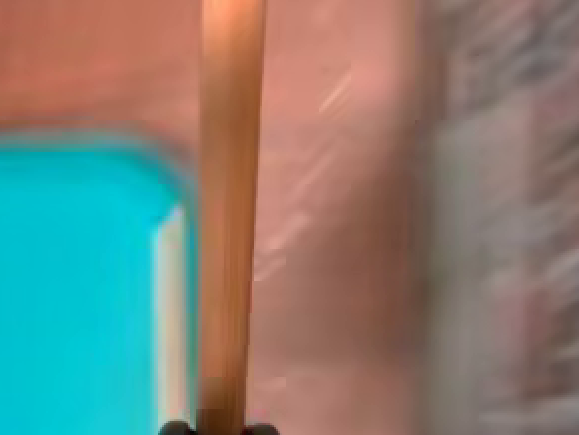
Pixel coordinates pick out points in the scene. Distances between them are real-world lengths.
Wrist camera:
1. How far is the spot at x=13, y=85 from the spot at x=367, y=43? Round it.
6 in.
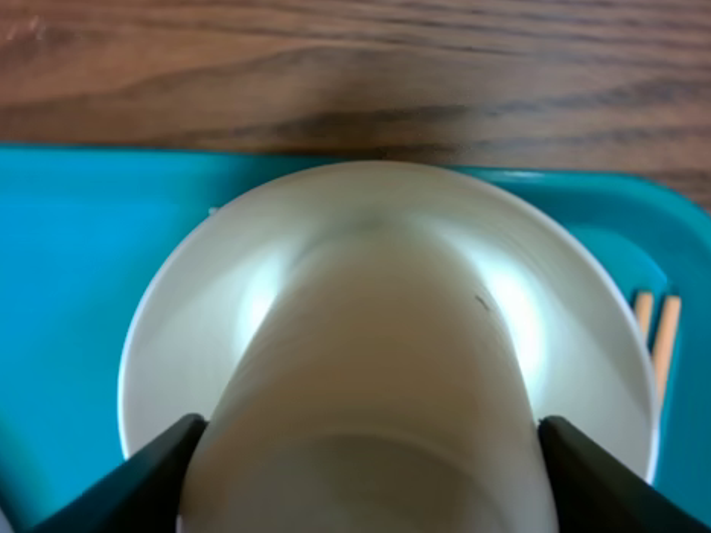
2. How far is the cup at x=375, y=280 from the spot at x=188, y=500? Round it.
2 in.
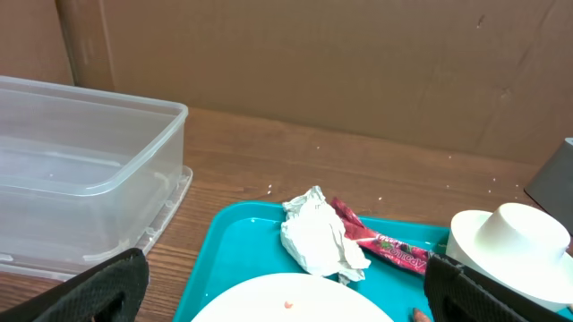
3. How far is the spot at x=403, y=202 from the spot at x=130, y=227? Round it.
14 in.
